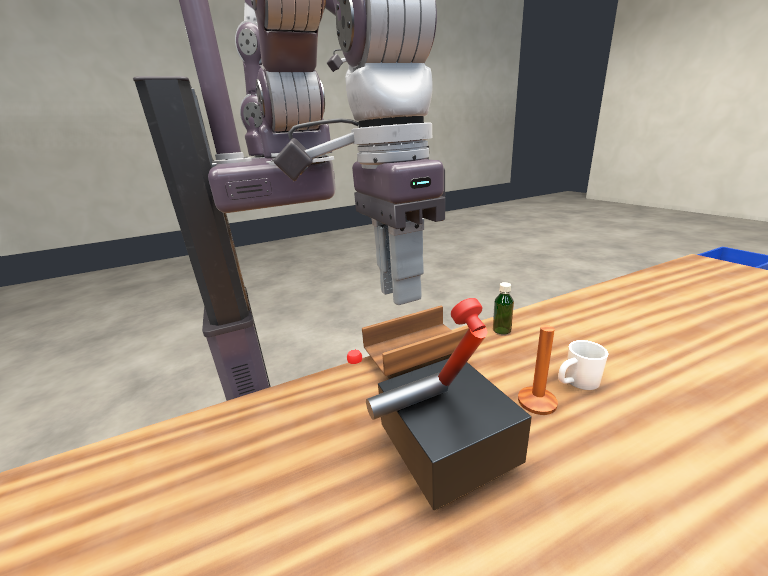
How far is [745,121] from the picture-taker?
4.245 m

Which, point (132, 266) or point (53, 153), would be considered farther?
point (53, 153)

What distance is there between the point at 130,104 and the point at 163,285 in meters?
3.701

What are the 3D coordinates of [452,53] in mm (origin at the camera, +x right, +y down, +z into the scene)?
(1438, -4924, 7187)

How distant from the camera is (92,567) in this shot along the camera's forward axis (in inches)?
17.14

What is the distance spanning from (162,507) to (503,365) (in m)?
0.656

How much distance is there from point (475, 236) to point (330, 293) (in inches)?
91.62

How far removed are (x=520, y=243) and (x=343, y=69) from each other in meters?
4.886

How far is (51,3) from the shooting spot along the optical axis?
468.4 centimetres

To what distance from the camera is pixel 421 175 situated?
10.70 inches

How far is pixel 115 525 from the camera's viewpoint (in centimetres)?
48.3

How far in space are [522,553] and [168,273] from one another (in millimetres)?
4522

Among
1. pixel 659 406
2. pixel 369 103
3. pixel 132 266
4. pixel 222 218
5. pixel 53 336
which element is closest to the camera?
pixel 369 103

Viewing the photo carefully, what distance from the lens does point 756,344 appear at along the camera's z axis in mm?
759

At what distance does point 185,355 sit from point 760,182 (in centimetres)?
656.8

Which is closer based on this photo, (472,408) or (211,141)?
(472,408)

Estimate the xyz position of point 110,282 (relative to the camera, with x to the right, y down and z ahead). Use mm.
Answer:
(-3086, -62, 3861)

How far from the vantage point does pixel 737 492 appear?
0.466 meters

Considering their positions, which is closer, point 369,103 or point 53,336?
point 369,103

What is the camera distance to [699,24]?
174.37 inches

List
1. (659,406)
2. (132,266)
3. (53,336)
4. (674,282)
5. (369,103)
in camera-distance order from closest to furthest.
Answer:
1. (369,103)
2. (659,406)
3. (674,282)
4. (53,336)
5. (132,266)

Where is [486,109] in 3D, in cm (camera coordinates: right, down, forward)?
(238.3, -415.0, 795.6)

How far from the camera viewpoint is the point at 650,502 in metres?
0.462
